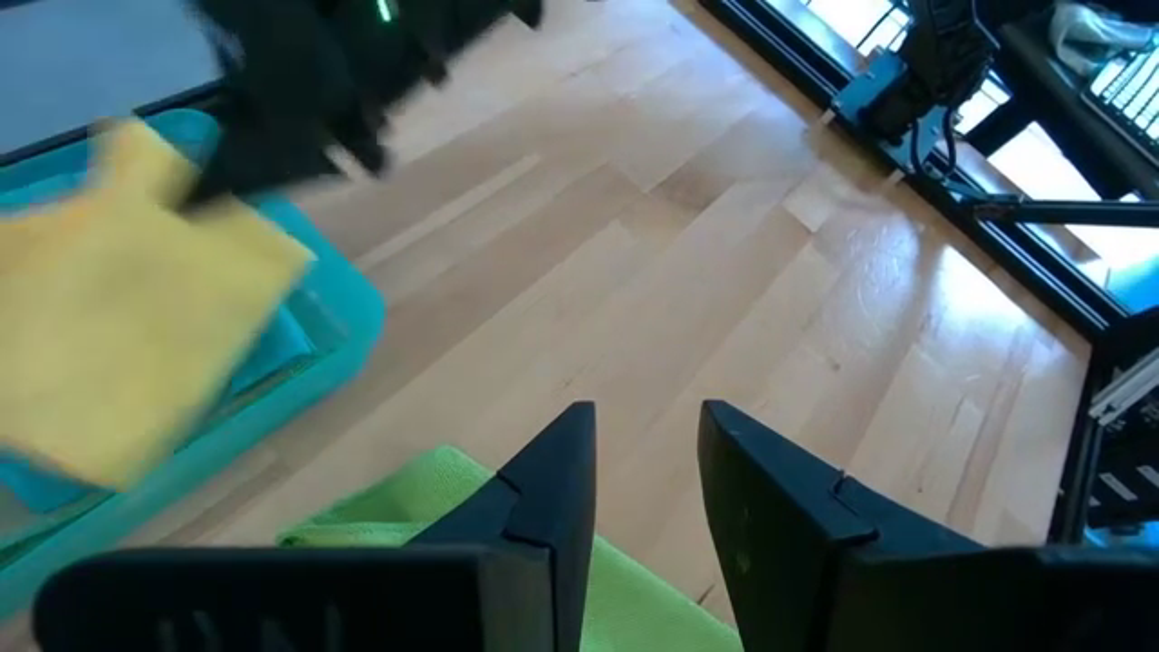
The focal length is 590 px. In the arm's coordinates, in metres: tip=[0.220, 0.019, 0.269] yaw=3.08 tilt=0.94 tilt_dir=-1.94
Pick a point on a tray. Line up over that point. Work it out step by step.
Tray: pixel (335, 326)
Spot straight below the gripper: (418, 593)
Error right in the image ≈ -0.074 m
Error up in the image ≈ 0.137 m
Image right, in the arm's axes = (cos(yaw), sin(yaw)) = (cos(3.08), sin(3.08)) = (-0.998, 0.062)
Image up, in the arm's axes = (-sin(yaw), cos(yaw)) = (-0.062, -0.998)
Move = error right × image right + error up × image up = -0.074 × (-0.998, 0.062) + 0.137 × (-0.062, -0.998) = (0.065, -0.141) m
Target = tip + move = (0.220, 0.019) + (0.065, -0.141) = (0.285, -0.122) m
Distance to move = √(0.065² + (-0.141)²) = 0.155 m
Lined up to begin with (within 0.02 m)? 0.155 ≥ 0.02, so no
